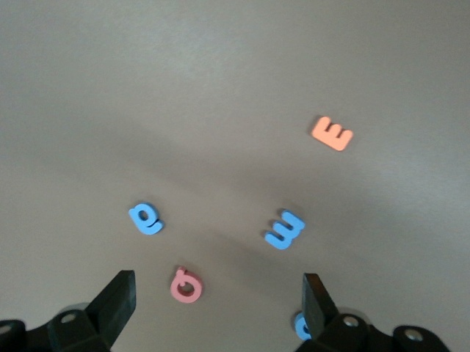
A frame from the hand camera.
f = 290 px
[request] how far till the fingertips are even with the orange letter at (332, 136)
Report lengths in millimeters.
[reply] 99
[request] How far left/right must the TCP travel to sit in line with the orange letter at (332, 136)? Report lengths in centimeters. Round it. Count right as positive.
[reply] +10
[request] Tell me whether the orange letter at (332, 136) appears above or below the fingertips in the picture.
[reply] above
